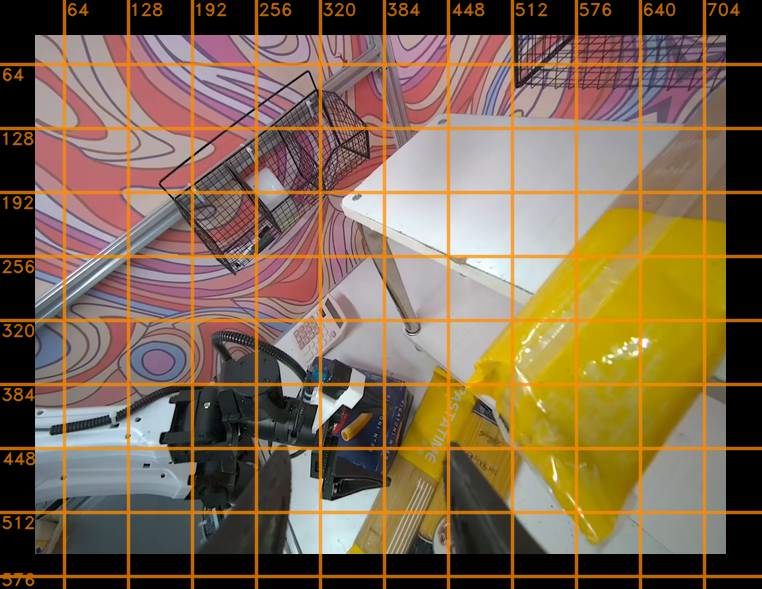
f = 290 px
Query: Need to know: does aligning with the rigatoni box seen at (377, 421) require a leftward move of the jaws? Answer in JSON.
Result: {"result": false}
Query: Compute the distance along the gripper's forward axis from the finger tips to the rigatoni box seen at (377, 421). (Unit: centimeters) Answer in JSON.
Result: {"result_cm": 27.7}
